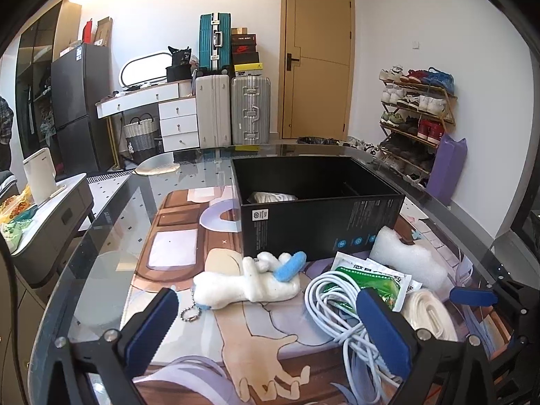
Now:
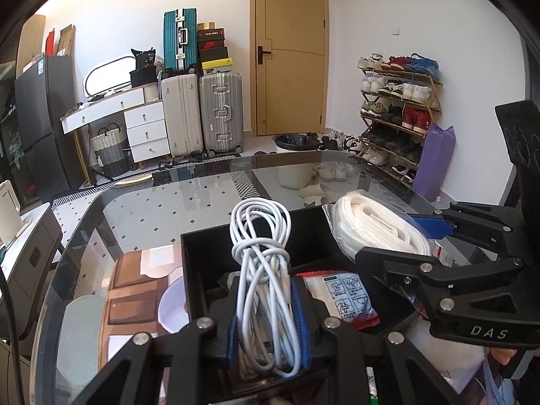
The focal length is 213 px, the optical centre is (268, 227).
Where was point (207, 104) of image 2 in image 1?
[237, 104]
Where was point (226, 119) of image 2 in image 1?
[254, 120]
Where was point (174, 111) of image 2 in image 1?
[205, 107]
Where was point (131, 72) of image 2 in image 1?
[167, 68]
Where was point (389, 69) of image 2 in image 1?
[408, 81]
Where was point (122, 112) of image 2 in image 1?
[157, 104]
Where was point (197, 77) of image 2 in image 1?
[230, 77]
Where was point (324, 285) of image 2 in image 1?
hidden
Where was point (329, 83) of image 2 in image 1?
[353, 93]
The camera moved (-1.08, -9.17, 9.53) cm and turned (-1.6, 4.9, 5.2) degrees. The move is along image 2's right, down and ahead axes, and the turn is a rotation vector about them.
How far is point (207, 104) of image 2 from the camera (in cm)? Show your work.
In image 1: (237, 104)
Lens distortion: too large to triangulate
Depth ~ 147.4 cm
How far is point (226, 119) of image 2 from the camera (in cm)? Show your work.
In image 1: (254, 120)
Lens distortion: too large to triangulate
Depth ~ 158.7 cm
